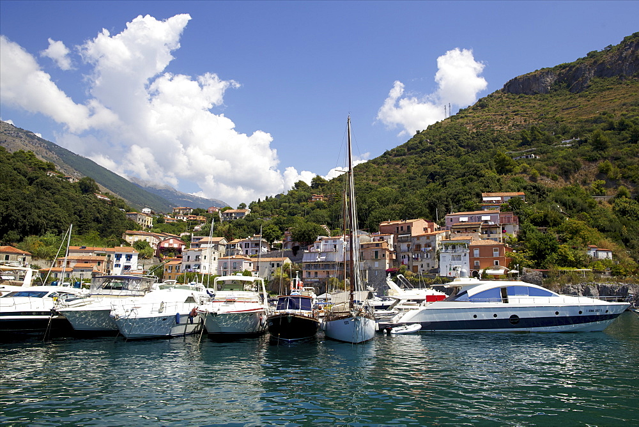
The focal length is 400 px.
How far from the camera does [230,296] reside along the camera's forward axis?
2602 cm

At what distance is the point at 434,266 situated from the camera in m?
60.9

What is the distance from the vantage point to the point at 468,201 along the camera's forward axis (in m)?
78.4

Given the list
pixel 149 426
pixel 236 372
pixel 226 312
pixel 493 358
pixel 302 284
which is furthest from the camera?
pixel 302 284

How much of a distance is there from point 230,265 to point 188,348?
5330 centimetres

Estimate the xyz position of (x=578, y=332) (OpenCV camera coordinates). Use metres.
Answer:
(17.71, 8.15, 27.53)

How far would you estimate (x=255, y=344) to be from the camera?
2250 centimetres

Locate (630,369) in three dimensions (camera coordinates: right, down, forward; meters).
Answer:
(12.80, 6.43, 16.58)

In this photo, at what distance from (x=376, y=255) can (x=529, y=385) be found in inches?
1956

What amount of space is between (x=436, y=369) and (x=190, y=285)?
21042mm

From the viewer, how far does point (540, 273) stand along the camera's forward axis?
50.6 metres

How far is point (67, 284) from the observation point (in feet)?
122

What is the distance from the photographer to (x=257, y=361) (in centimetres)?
1792

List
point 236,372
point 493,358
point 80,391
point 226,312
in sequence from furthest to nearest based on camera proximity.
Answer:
1. point 226,312
2. point 493,358
3. point 236,372
4. point 80,391

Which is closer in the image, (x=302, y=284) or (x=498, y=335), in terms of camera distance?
(x=498, y=335)

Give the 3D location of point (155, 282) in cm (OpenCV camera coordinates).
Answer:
(-1310, 554, 3219)

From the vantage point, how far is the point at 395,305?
3606cm

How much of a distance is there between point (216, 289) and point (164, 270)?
52842 mm

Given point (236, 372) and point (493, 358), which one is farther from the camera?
point (493, 358)

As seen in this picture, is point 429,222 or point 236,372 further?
point 429,222

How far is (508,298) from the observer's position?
91.7 ft

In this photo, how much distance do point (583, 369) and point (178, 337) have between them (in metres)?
21.3

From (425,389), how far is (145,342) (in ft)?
52.2
